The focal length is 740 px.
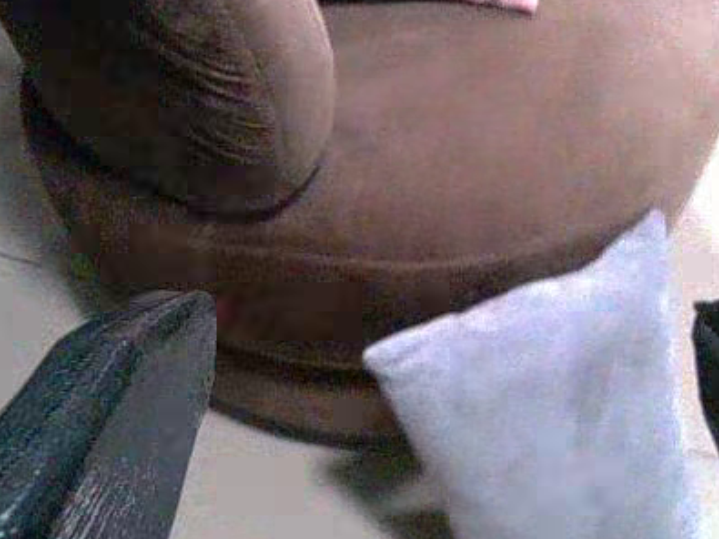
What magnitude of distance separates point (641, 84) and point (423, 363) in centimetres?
32.2

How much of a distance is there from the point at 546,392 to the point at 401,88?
282 mm

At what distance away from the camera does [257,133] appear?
0.501 meters

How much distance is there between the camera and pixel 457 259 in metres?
0.567

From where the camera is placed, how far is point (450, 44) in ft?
2.160

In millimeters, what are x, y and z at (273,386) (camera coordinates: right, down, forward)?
(-86, 119, 762)

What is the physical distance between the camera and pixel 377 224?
1.871 feet

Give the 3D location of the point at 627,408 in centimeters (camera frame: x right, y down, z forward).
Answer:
(20.3, 10.6, 55.7)

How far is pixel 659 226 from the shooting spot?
60.6 cm

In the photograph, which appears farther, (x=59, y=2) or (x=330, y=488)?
(x=330, y=488)

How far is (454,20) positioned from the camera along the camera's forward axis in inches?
26.72

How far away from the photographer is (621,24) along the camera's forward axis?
677 millimetres

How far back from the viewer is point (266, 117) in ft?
1.614

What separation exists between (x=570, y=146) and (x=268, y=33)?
26.8cm

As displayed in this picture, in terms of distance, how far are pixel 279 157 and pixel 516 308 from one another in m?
0.203

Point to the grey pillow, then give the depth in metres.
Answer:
[556,436], 0.541 metres

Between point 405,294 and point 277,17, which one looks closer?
point 277,17

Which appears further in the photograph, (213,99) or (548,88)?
(548,88)
